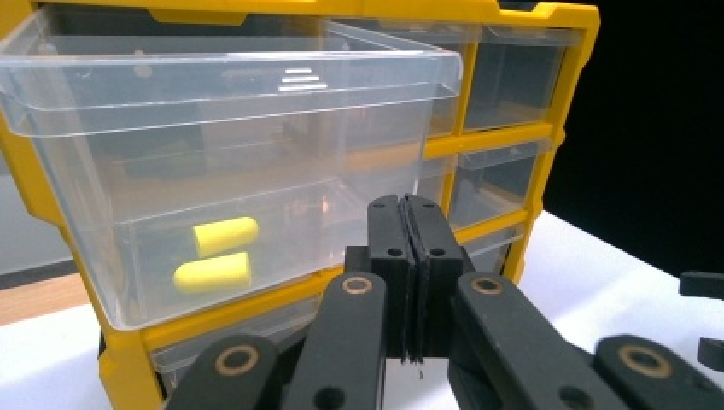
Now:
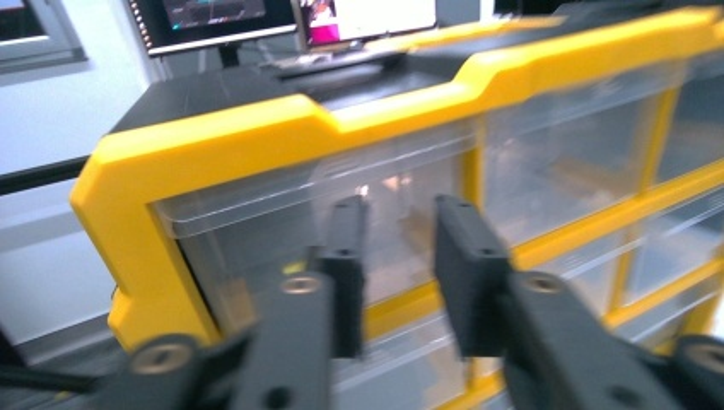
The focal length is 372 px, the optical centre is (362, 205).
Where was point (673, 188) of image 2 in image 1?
[482, 134]
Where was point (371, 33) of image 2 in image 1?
hidden
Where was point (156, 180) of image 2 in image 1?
out of view
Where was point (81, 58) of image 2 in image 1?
out of view
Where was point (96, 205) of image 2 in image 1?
out of view
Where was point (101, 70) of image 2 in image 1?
out of view
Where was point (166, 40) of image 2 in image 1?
out of view
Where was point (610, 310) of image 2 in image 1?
hidden
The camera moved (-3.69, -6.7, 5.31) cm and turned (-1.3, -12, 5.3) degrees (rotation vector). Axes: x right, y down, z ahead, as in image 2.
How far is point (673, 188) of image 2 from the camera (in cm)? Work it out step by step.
Match in image 1: (482, 134)
Lens distortion: small
Corrected for the turn = (482, 134) rotated by (1.3, 12, -5.3) degrees = (568, 102)
Disparity in x = 568 - 673 = -105 px
Pixels from centre = 568 - 362 = 206 px
Depth = (focal length * move right - pixels from centre * move ahead) / disparity = (372 * (-3.69) - 206 * 5.31) / (-105) = (-1372.68 - 1093.86) / (-105) = -2466.54 / (-105) = 23.5 cm
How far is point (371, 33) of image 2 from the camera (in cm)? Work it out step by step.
Match in image 1: hidden, so can't triangulate
Depth by eye ≈ 166.8 cm
